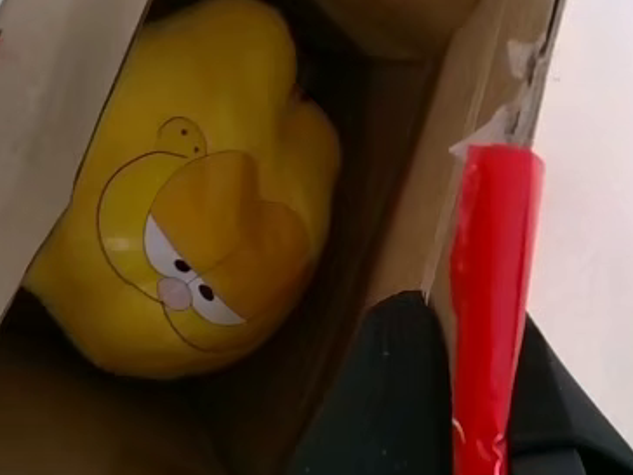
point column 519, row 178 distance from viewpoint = 68 mm.
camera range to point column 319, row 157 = 176 mm.
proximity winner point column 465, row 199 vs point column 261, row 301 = Point column 465, row 199.
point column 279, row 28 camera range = 170 mm.
